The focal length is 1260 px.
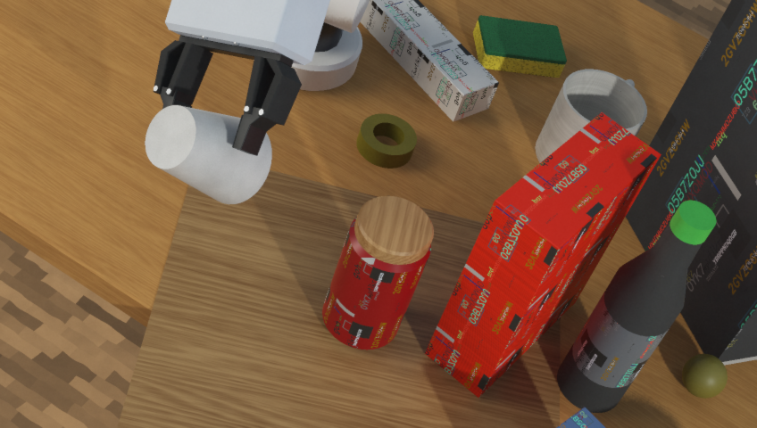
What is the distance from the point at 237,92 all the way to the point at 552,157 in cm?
39.0

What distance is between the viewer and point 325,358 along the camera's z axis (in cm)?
107.4

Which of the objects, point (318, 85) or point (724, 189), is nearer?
point (724, 189)

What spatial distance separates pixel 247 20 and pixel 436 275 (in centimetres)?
32.0

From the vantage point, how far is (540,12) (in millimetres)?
1475

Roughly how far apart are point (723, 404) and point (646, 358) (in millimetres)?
137

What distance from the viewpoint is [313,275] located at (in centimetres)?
113.2

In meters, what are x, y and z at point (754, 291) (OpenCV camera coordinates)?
(0.329, 0.068, 1.106)

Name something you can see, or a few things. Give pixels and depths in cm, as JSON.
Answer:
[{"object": "sponge", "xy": [519, 46], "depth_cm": 137.9}]

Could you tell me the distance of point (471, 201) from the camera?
124.3cm

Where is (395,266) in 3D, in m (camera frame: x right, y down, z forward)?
(0.013, 0.041, 1.005)

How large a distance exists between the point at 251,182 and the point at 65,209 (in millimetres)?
201

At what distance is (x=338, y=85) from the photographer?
4.262 feet

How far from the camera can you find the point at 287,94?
38.43 inches

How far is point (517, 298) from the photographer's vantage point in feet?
3.256

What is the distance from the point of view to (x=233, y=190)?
101.2 cm

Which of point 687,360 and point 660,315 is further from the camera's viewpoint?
point 687,360

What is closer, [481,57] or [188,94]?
[188,94]
